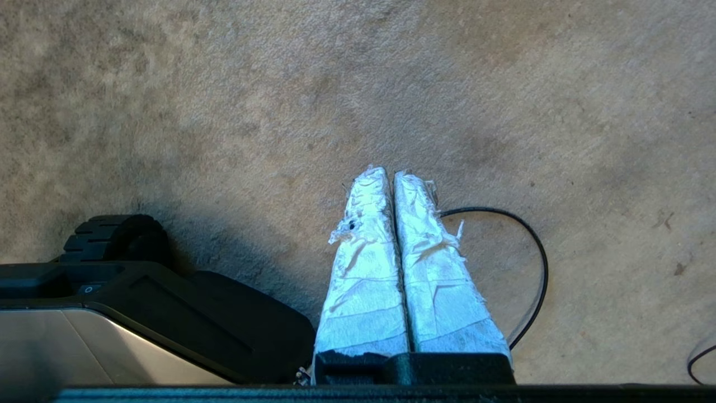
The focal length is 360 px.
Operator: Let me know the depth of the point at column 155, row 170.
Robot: approximately 487 mm
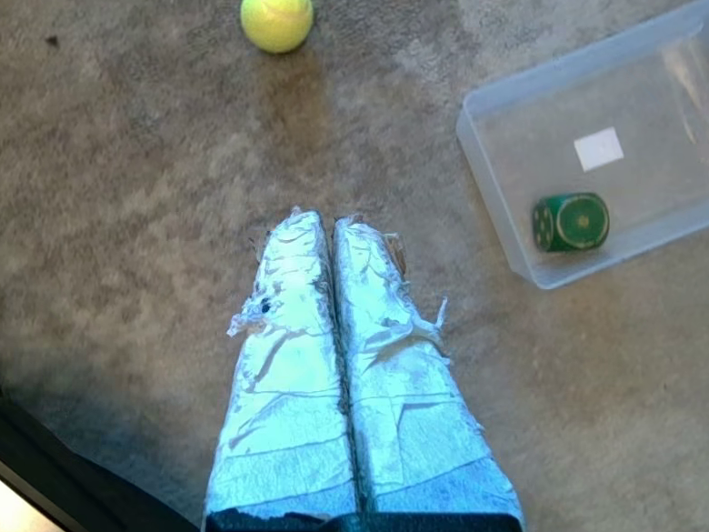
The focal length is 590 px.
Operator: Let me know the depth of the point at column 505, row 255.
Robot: approximately 580 mm
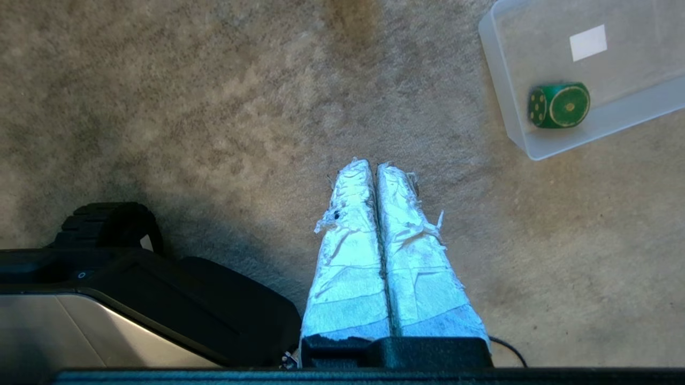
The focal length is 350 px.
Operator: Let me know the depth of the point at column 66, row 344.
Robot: approximately 283 mm
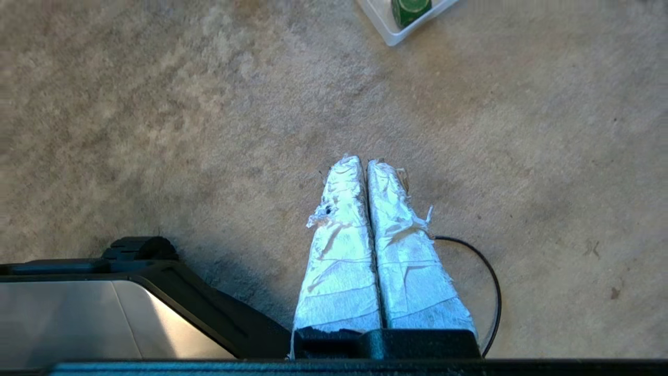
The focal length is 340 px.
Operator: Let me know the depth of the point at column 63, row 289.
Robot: approximately 330 mm
